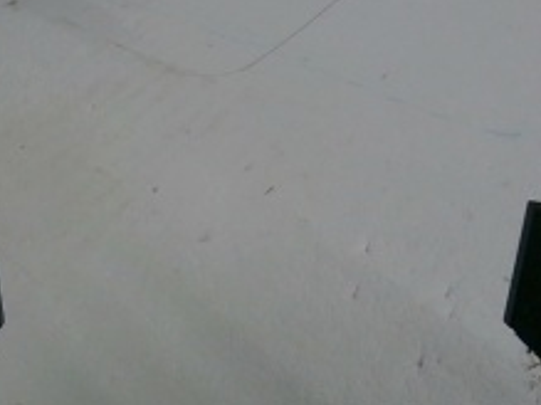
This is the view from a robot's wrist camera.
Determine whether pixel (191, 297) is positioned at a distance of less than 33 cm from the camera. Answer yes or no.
yes
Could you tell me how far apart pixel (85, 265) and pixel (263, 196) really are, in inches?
2.7 in
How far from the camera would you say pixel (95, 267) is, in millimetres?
180 mm
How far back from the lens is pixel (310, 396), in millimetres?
152 mm
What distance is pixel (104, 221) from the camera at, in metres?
0.194 m
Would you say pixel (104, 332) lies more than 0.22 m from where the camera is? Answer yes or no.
no
